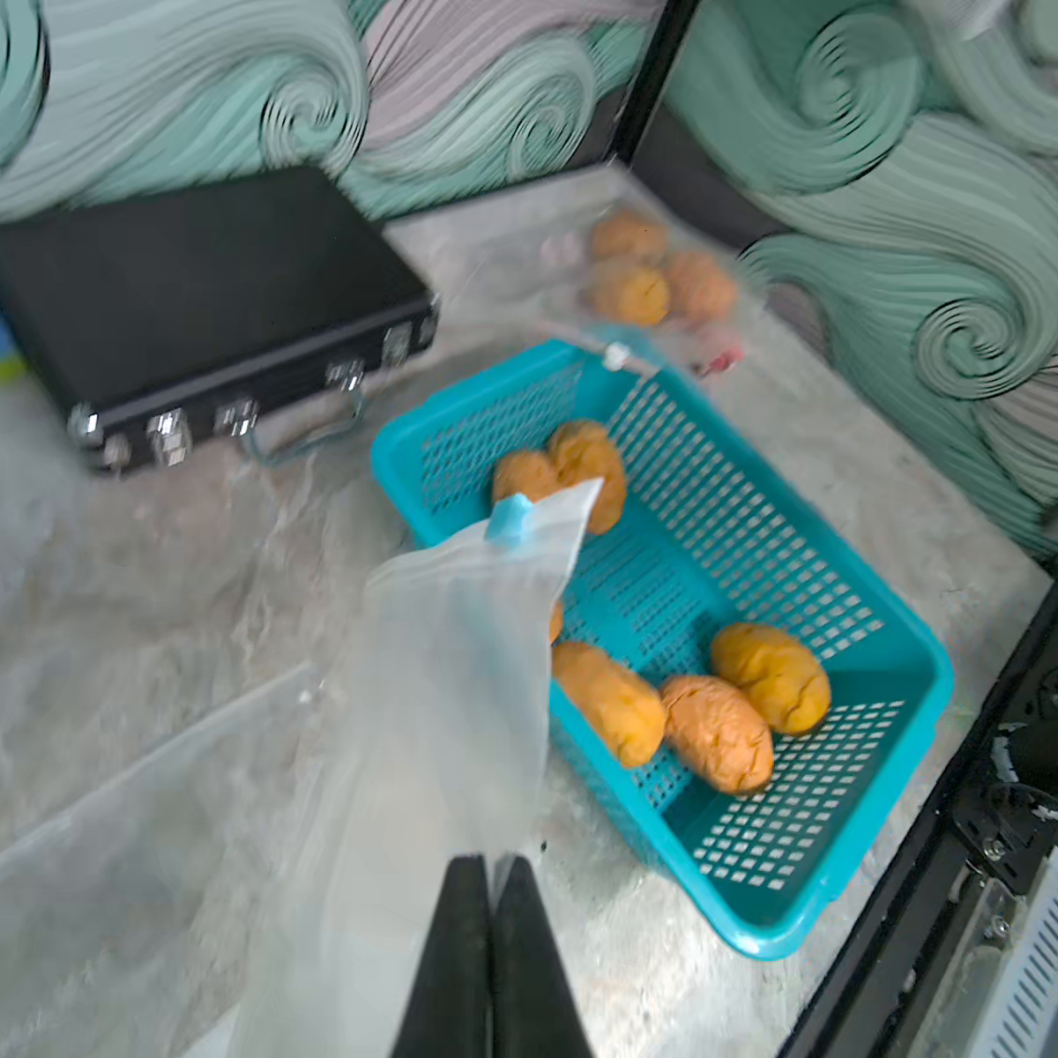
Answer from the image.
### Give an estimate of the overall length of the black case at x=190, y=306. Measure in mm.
296 millimeters

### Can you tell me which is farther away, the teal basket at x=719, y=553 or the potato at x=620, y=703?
the teal basket

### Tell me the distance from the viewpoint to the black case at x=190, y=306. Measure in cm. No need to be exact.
45 centimeters

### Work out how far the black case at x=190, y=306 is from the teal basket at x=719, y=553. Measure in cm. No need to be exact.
46 centimeters

